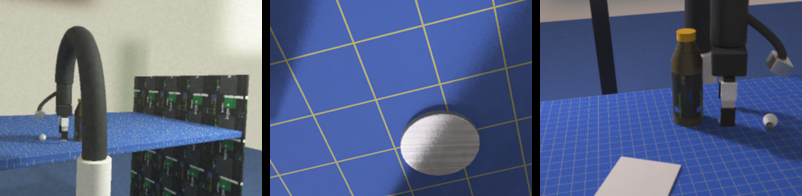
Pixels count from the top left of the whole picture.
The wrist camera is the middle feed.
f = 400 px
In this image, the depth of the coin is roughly 11.3 cm.
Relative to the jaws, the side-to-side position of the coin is 0.4 cm to the right.
